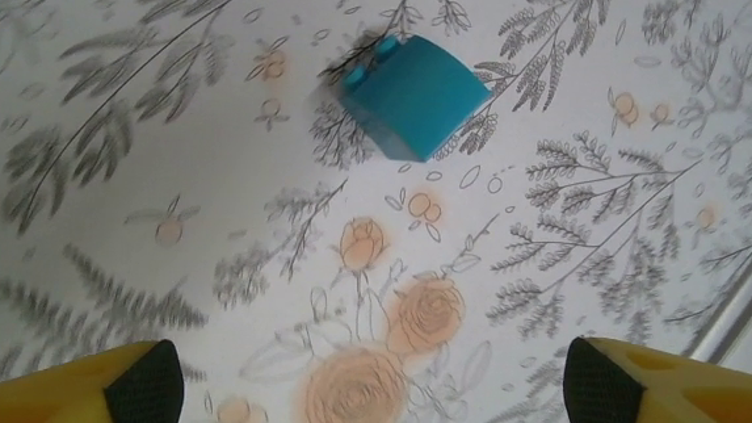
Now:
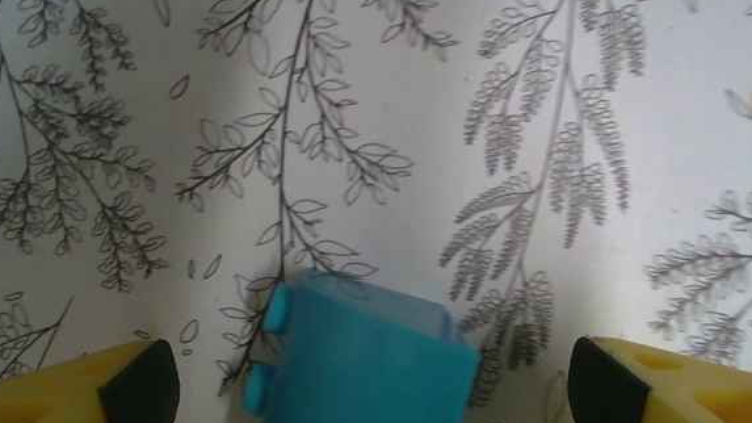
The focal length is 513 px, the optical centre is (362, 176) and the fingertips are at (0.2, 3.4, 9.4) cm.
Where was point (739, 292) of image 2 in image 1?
[567, 177]
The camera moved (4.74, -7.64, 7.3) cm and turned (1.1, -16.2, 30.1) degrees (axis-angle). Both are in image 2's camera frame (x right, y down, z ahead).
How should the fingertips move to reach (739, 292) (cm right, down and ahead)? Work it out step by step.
Match in image 1: (567, 177)
Lens distortion: small
Without the rotation = (567, 177) rotated by (-1.1, 16.2, -30.1) degrees = (723, 26)
Parallax in y = 26 - 292 = -266 px
Pixels from centre = 26 - 176 = -150 px
Depth = (focal length · move down - pixels from centre · move ahead) / parallax = (513 · (-7.64) - (-150) · 7.3) / (-266) = (-3919.32 - (-1095)) / (-266) = -2824.32 / (-266) = 10.6 cm
Right of the camera = (x - centre x) · depth / focal length = (739 - 362) · 10.6 / 513 = 7.8 cm
Down from the camera = (y - centre y) · depth / focal length = (292 - 176) · 10.6 / 513 = 2.4 cm
From the fingertips = (right, down, depth) - fingertips = (7.8, 2.4, 10.6) - (0.2, 3.4, 9.4) = (7.6, -1.0, 1.2) cm
Between the fingers? no
